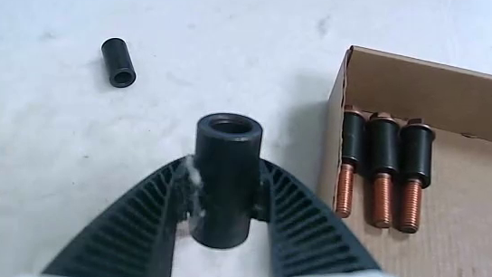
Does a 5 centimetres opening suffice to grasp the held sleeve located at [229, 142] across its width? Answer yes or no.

yes

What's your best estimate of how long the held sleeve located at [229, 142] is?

4.4 centimetres

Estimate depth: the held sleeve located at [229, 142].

12.0 centimetres

